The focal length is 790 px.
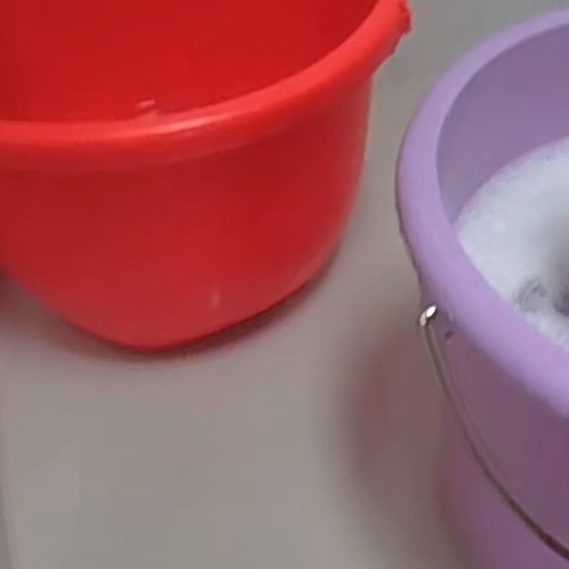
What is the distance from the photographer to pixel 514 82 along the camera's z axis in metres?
0.558

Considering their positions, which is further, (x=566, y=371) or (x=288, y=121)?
(x=288, y=121)

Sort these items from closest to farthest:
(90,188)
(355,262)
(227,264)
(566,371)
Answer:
1. (566,371)
2. (90,188)
3. (227,264)
4. (355,262)

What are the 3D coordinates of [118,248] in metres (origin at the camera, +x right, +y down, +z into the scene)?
(-0.135, -0.028, 0.676)

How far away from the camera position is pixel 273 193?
0.662m

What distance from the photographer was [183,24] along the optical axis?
0.897 m

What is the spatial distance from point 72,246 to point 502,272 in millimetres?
342

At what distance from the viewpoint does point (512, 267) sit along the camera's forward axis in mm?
536

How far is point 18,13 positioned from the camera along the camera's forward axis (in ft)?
2.853

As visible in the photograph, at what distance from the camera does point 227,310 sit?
79.9 cm

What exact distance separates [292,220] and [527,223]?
22.7cm

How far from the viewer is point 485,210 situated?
22.54 inches

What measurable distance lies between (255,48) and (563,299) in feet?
1.755

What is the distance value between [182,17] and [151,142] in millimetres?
378

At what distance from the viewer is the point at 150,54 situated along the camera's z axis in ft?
3.049

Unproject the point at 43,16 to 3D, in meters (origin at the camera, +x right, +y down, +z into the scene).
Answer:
(-0.245, -0.273, 0.878)

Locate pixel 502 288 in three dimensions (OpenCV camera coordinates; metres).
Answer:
(0.148, 0.003, 0.526)

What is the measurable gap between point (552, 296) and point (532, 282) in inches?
0.63

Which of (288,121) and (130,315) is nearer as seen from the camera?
(288,121)

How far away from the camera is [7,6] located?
0.862 metres

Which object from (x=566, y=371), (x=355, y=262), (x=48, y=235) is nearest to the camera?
(x=566, y=371)

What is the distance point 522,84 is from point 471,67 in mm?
55

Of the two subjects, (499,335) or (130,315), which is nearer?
(499,335)
